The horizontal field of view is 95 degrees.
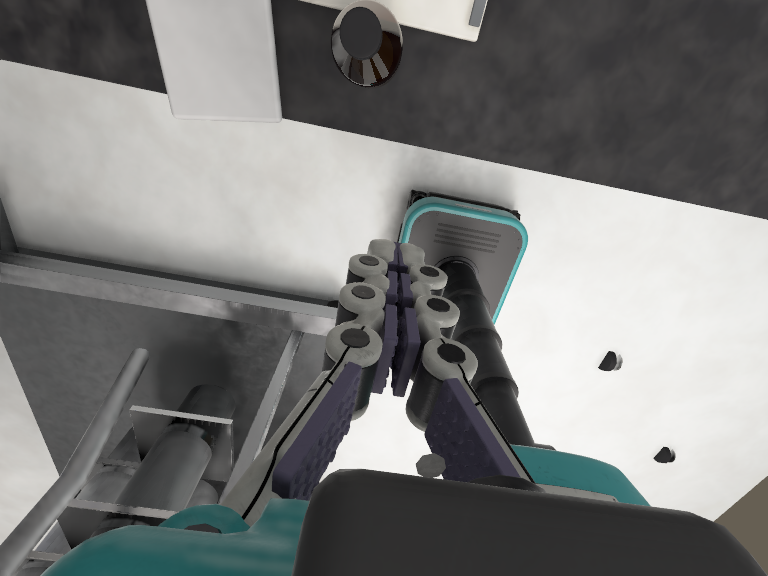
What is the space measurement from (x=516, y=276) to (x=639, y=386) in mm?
1056

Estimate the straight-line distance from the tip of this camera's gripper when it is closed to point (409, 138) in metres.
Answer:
0.44

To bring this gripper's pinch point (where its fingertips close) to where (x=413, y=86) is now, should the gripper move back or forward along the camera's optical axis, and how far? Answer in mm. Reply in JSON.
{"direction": "forward", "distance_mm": 345}

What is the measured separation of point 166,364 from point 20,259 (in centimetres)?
72.8

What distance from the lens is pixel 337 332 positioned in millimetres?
92

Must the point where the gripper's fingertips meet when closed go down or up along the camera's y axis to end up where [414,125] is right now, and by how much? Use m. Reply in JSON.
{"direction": "up", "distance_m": 0.237}

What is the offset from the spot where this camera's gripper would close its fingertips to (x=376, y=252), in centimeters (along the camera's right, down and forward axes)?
(-0.7, -1.1, -0.5)

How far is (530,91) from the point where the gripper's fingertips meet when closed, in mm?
486

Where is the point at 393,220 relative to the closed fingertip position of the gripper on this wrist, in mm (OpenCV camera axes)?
(38, -291, 1379)

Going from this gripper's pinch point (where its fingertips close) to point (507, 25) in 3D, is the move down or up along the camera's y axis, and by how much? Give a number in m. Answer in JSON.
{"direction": "up", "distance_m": 0.341}

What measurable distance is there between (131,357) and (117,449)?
2.408 ft

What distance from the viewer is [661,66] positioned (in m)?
0.48

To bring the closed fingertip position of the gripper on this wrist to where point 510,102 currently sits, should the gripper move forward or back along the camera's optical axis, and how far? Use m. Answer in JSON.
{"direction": "forward", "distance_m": 0.352}

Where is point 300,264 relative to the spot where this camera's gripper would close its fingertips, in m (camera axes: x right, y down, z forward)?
(-0.395, -0.107, 1.491)

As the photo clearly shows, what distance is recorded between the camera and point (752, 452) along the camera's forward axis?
2206 mm

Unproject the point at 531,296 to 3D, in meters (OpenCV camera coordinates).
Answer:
(0.714, 0.041, 1.697)

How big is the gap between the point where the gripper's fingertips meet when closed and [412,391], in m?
0.06

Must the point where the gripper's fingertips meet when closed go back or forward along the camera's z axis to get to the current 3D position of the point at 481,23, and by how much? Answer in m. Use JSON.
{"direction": "forward", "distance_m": 0.309}

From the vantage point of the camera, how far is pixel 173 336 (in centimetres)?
169.7

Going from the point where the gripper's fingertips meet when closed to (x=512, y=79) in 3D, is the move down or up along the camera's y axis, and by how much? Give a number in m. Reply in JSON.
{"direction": "up", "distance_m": 0.287}
